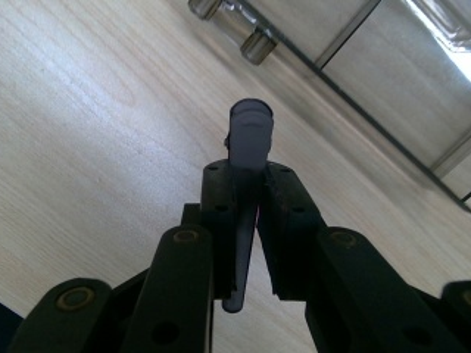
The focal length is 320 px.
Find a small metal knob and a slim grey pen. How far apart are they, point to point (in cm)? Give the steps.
Small metal knob: at (259, 44), depth ~ 11.7 cm
Slim grey pen: at (249, 136), depth ~ 8.5 cm
Difference in the image plane ~ 3.8 cm
Depth difference = 11.7 - 8.5 = 3.2 cm
Straight-line distance = sqrt(difference in the image plane**2 + depth difference**2) = sqrt(3.8**2 + 3.2**2) = 5.0 cm
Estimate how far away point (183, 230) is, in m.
0.072
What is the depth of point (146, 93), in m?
0.142
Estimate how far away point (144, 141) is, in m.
0.147
